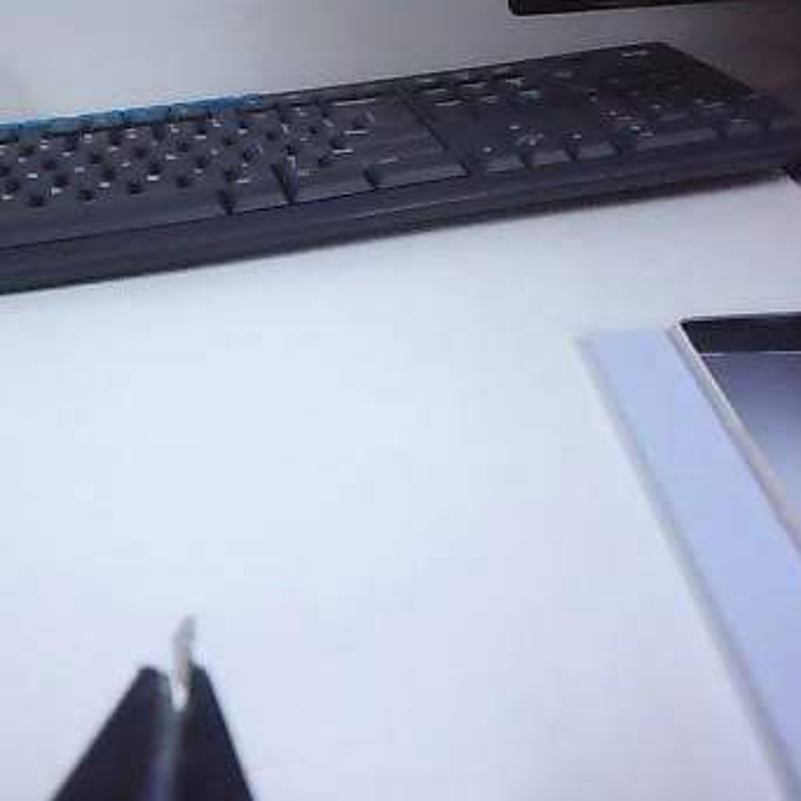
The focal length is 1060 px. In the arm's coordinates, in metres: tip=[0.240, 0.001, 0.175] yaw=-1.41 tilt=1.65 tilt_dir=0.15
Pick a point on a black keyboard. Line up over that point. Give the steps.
Black keyboard: pixel (263, 172)
Where the gripper would land: below the image
Error right in the image ~ -0.001 m
Error up in the image ~ 0.317 m
Image right, in the arm's axes = (cos(yaw), sin(yaw)) = (cos(-1.41), sin(-1.41)) = (0.160, -0.987)
Image up, in the arm's axes = (-sin(yaw), cos(yaw)) = (0.987, 0.160)
Move = error right * image right + error up * image up = -0.001 * (0.160, -0.987) + 0.317 * (0.987, 0.160) = (0.313, 0.052) m
Goal = tip + move = (0.240, 0.001) + (0.313, 0.052) = (0.553, 0.053) m
Length of the move = sqrt(0.313**2 + 0.052**2) = 0.317 m
Lined up before moving (within 0.02 m)? 0.317 >= 0.02, so no
